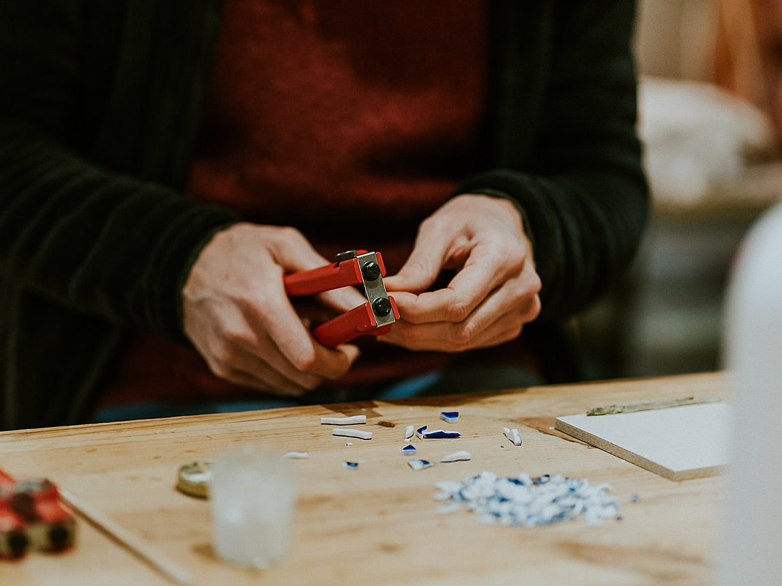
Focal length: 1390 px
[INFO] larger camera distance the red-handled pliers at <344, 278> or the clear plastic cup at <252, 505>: the red-handled pliers
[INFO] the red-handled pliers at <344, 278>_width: 8.0 cm
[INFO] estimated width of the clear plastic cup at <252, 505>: 4.9 cm
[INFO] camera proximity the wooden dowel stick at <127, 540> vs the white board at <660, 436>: the wooden dowel stick
